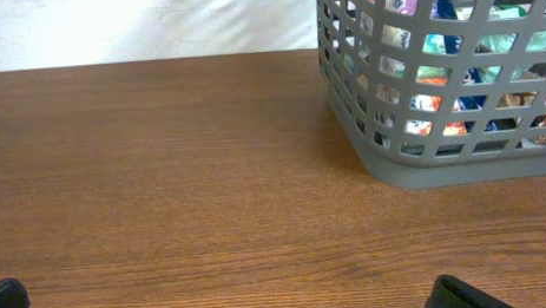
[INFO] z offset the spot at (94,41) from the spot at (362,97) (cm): 22.4
